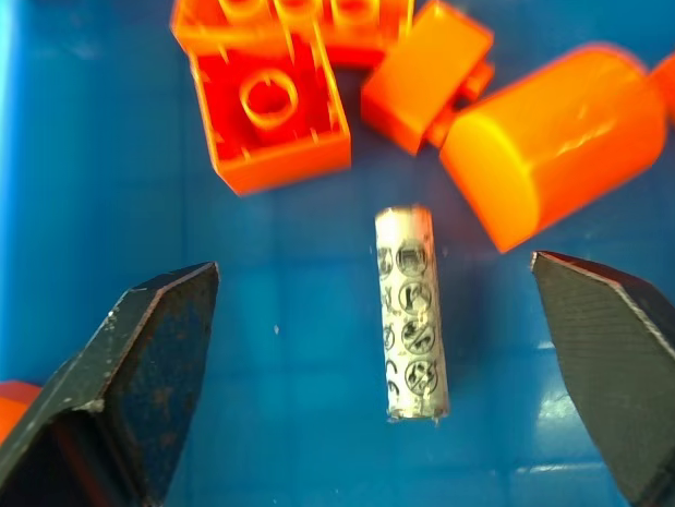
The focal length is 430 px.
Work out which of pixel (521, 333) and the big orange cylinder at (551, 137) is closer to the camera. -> Of pixel (521, 333) and the big orange cylinder at (551, 137), nearest the camera position is the big orange cylinder at (551, 137).
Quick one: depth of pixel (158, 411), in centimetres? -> The range from the camera to pixel (158, 411) is 6.7 centimetres.
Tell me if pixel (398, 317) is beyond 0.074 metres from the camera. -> yes
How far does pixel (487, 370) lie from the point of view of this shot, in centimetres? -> Pixel (487, 370) appears at a camera distance of 10.7 centimetres.
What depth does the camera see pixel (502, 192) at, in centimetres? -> The estimated depth of pixel (502, 192) from the camera is 9.6 centimetres.
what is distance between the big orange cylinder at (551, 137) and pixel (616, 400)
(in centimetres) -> The direct distance between the big orange cylinder at (551, 137) and pixel (616, 400) works out to 4.9 centimetres.
